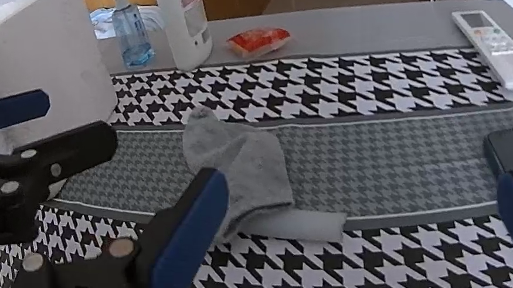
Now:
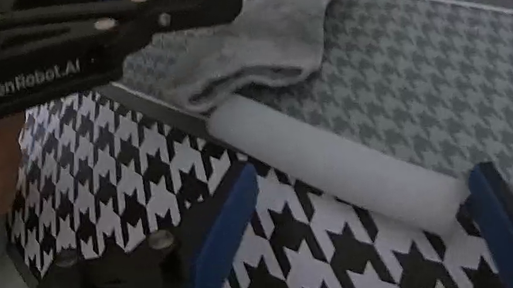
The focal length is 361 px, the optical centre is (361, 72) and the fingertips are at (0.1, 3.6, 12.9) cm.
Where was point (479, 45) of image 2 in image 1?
[337, 147]
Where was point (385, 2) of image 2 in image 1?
[276, 133]
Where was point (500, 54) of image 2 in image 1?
[350, 148]
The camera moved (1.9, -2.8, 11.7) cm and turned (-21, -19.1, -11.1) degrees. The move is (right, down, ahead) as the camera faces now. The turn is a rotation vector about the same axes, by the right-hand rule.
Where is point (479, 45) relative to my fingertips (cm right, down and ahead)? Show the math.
Same point in image 1: (337, 147)
Lens distortion: too large to triangulate
Estimated depth ≈ 16.6 cm
Right of the camera ≈ 5.6 cm
Down from the camera ≈ -1.3 cm
From the fingertips = (right, down, depth) - fingertips = (5.6, -1.3, 16.6) - (0.1, 3.6, 12.9) = (5.5, -4.9, 3.7) cm
Between the fingers? no
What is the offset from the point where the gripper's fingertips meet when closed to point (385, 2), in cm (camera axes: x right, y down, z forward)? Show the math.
Same point in image 1: (276, 133)
Lens distortion: too large to triangulate
Estimated depth ≈ 19.4 cm
Right of the camera = (x - centre x) × depth / focal length = (385 - 361) × 19.4 / 361 = 1.3 cm
Down from the camera = (y - centre y) × depth / focal length = (2 - 72) × 19.4 / 361 = -3.8 cm
From the fingertips = (right, down, depth) - fingertips = (1.3, -3.8, 19.4) - (0.1, 3.6, 12.9) = (1.2, -7.4, 6.5) cm
Between the fingers? no
